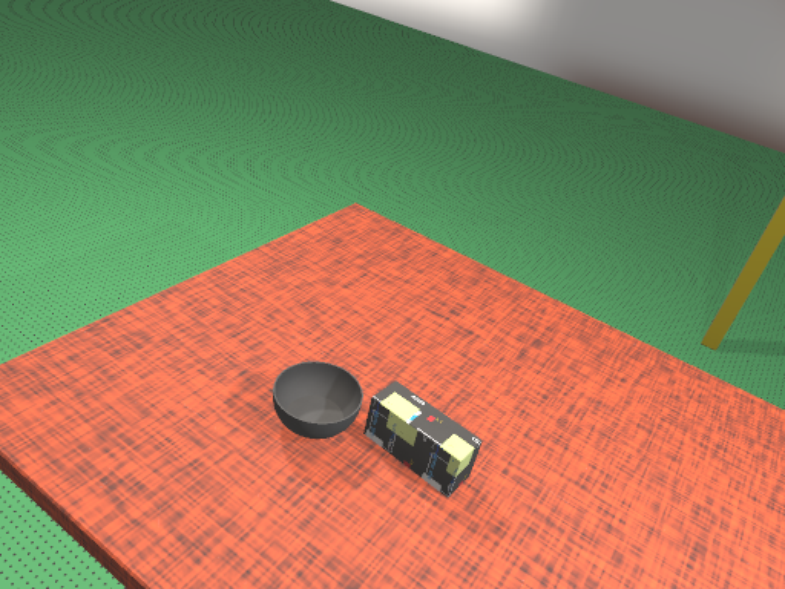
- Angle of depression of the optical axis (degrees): 33
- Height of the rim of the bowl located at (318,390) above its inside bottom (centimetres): 3
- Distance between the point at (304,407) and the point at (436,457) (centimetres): 15
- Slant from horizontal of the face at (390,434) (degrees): 90
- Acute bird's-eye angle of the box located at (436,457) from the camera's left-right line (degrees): 39
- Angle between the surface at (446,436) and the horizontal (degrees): 0
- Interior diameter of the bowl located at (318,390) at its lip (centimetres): 9
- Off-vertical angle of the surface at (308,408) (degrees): 90
